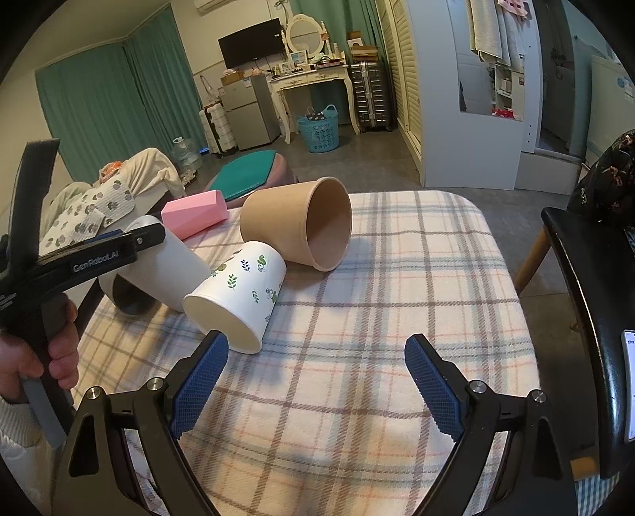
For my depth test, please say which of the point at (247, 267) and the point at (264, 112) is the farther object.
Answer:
the point at (264, 112)
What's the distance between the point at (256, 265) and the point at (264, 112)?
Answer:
261.2 centimeters
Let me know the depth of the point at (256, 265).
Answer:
19.3 centimeters
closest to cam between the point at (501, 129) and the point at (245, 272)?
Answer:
the point at (245, 272)
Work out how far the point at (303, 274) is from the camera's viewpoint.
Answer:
24.7 centimeters
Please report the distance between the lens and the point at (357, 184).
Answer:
137.8 centimeters
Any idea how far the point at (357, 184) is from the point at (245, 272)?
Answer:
132.4 centimeters
